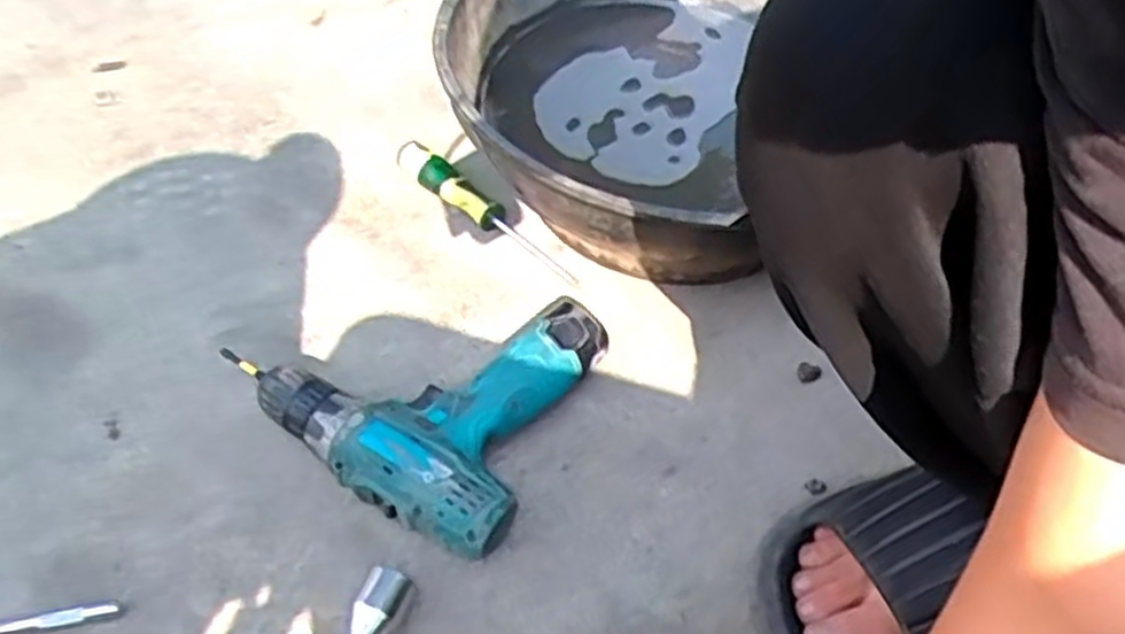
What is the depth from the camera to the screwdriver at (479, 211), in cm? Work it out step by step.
Edge pixels: (404, 143), (575, 286)
True size across the line of sight ≈ 17.6 cm
Size in the image = √((575 − 404)² + (286 − 143)²) = 223 px
Focal length ≈ 920 px
Distance = focal length × true size / size in the image = 920 × 17.6 / 223 = 72.6 cm
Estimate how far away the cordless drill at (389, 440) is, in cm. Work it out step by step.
Edge pixels: (258, 404), (608, 350)
True size across the line of sight ≈ 23.4 cm
Size in the image = √((608 − 258)² + (404 − 350)²) = 354 px
Distance = focal length × true size / size in the image = 920 × 23.4 / 354 = 60.8 cm
